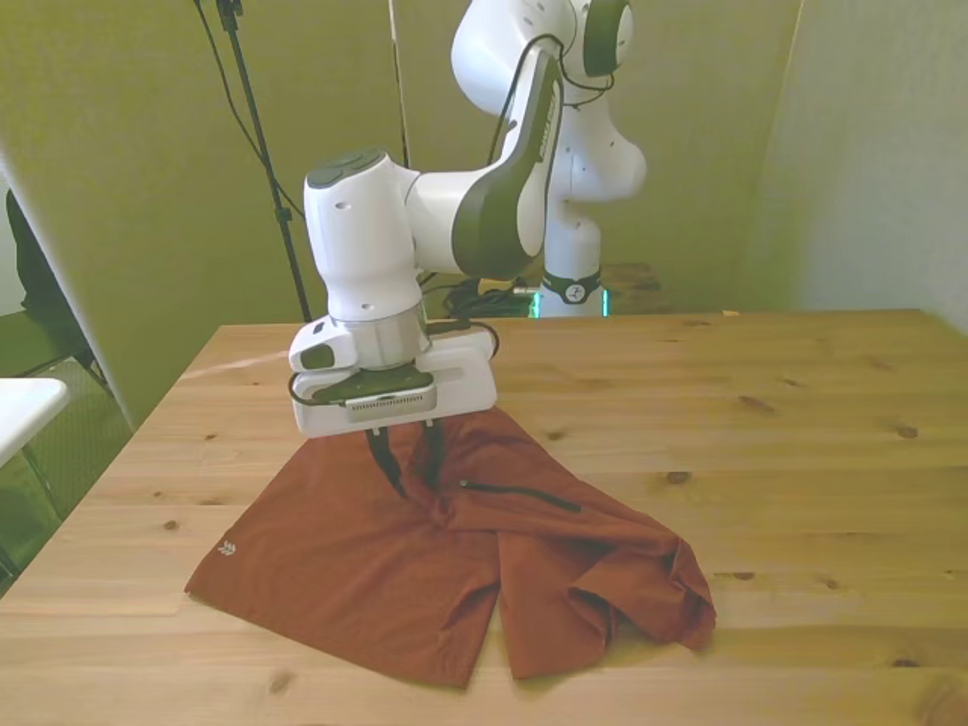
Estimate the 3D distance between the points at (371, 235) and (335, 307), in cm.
8.0
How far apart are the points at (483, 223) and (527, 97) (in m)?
0.157
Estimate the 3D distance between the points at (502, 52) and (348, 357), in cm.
34.6
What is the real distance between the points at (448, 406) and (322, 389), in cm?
12.3
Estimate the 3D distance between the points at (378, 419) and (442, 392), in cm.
7.0
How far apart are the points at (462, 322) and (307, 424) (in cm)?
18.3
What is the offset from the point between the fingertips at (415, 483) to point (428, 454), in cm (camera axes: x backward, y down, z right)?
2.9, -3.6, 1.8
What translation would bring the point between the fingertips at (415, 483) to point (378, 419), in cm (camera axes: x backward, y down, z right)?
6.2, -7.6, -2.9
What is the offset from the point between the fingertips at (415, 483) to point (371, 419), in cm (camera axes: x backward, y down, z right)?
6.3, -7.6, -3.7
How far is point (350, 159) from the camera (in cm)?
49.6
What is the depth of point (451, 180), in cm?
53.7
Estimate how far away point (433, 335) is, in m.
0.574
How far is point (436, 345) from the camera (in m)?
0.569
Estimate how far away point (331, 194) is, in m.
0.474
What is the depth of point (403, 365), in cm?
55.9
